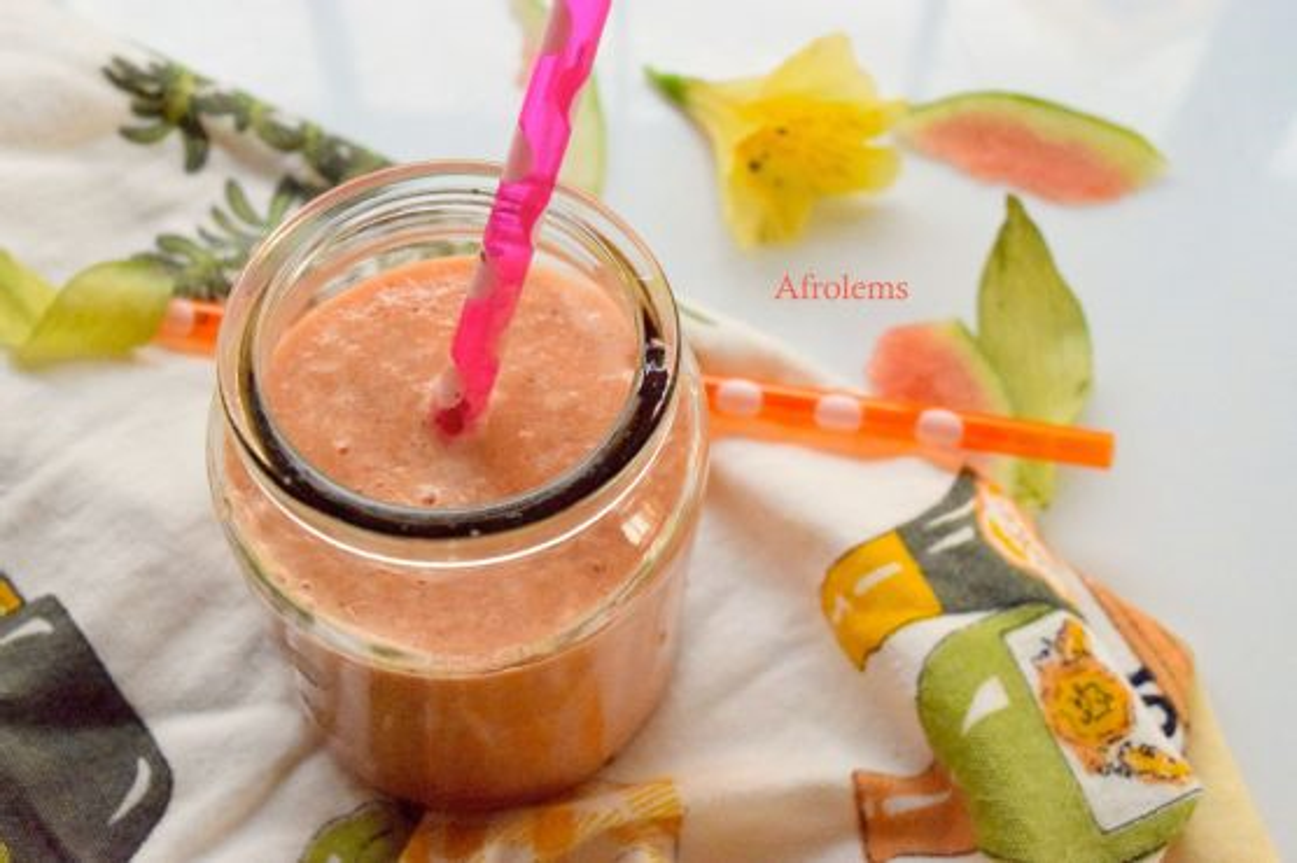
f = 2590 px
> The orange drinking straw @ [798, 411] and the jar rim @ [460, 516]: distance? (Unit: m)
That's roughly 0.122 meters.
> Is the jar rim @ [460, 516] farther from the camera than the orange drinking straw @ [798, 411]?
no
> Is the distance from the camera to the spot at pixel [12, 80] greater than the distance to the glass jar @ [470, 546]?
yes
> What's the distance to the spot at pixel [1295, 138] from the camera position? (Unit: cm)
56.7 centimeters, roughly.
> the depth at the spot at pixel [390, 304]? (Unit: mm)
It's 453 millimeters away.
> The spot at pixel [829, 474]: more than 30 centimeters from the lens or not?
yes
